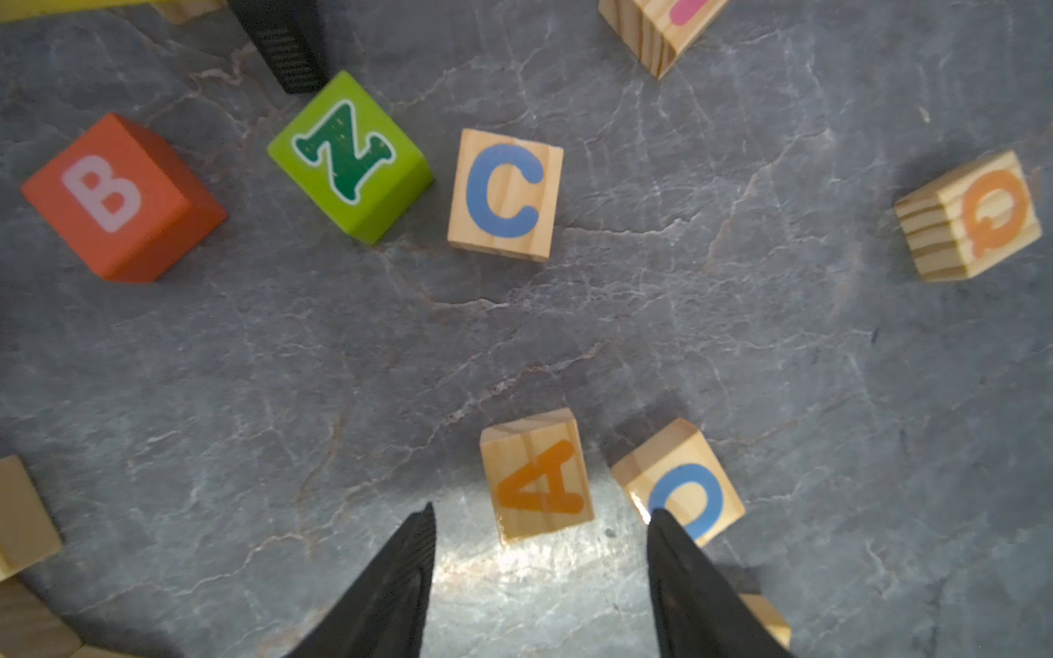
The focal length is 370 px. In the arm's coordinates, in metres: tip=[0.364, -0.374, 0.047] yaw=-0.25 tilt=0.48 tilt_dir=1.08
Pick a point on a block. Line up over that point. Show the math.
Block: at (535, 471)
Spot straight below the gripper: (523, 506)
Offset right in the image ~ 0.004 m
Offset up in the image ~ 0.009 m
Image right, in the arm's axes = (cos(yaw), sin(yaw)) = (cos(-0.25), sin(-0.25)) = (0.969, -0.247)
Image up, in the arm's axes = (-sin(yaw), cos(yaw)) = (0.247, 0.969)
Move = offset right * image right + offset up * image up = 0.004 * (0.969, -0.247) + 0.009 * (0.247, 0.969) = (0.006, 0.008) m
Goal = tip + move = (0.364, -0.374) + (0.006, 0.008) = (0.370, -0.366) m
Distance to move = sqrt(0.006**2 + 0.008**2) = 0.010 m
Lined up before the move (within 0.02 m)? 0.010 < 0.02, so yes
